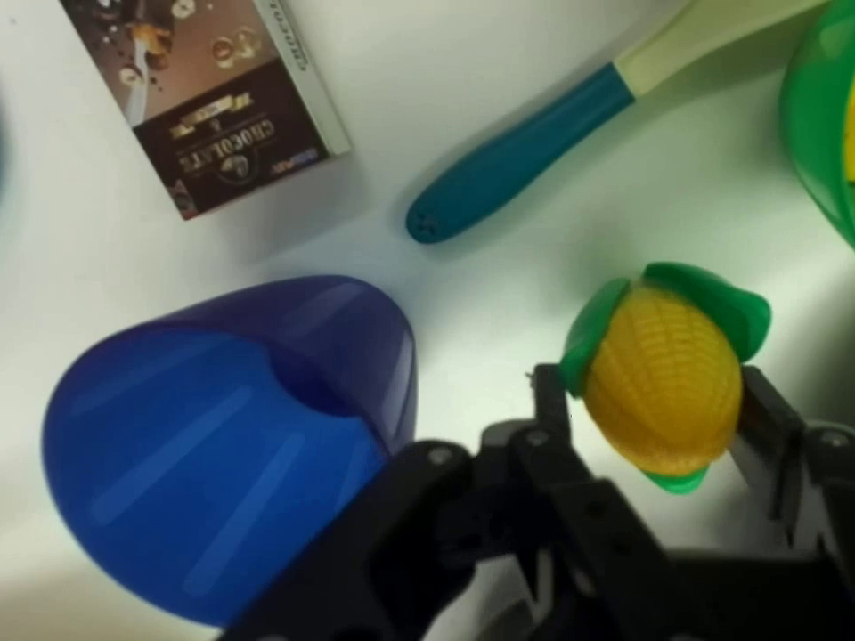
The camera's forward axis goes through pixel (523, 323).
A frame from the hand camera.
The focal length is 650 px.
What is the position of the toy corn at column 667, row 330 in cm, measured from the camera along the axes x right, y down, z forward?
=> (3.4, 0.2, 15.2)
